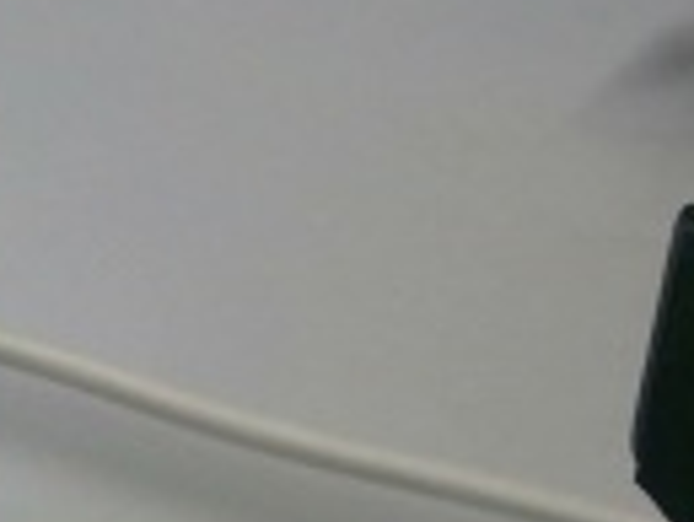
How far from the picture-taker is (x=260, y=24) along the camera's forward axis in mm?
429

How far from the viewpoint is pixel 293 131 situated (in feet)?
1.23

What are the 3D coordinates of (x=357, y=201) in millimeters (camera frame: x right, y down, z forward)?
(2, -17, 350)

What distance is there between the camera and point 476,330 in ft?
1.03

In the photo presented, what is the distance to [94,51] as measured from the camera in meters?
0.39

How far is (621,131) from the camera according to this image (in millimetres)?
414

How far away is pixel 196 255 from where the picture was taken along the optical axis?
0.32 metres

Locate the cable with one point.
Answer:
(266, 438)

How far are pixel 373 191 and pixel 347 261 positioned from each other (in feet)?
0.12

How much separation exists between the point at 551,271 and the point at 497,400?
0.06 metres

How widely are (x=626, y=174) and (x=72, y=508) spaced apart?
0.22 meters

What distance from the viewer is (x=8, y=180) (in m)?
0.32

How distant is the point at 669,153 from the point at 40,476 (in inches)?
9.74

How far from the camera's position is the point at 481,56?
0.44m

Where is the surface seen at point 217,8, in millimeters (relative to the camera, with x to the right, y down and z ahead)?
(-49, -93, 433)

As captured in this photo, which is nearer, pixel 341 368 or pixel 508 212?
pixel 341 368

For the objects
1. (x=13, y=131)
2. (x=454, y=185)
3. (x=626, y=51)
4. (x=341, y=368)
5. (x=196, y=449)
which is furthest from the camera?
(x=626, y=51)

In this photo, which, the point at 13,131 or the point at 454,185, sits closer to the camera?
the point at 13,131
